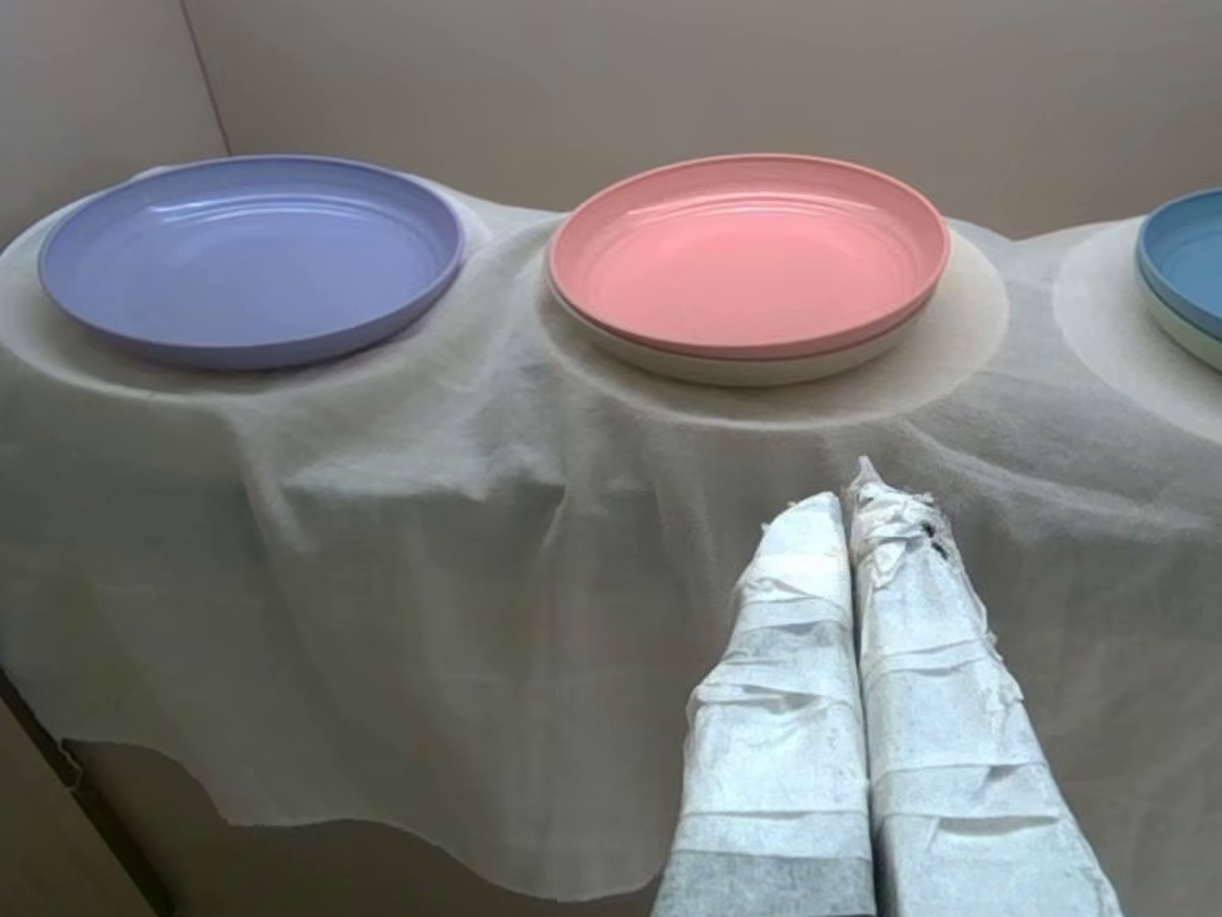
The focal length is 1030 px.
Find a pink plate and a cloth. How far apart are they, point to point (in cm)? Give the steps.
Pink plate: pixel (741, 255), depth ~ 53.7 cm
Cloth: pixel (355, 575), depth ~ 46.6 cm
Offset in the image plane ~ 24.2 cm
Depth offset = 53.7 - 46.6 = 7.1 cm
Distance = sqrt(offset in the image plane**2 + depth offset**2) = sqrt(24.2**2 + 7.1**2) = 25.2 cm
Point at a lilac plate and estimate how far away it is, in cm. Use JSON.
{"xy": [263, 258], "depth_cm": 53.5}
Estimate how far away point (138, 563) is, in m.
0.481
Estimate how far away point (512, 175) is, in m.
0.709
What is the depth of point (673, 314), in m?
0.502
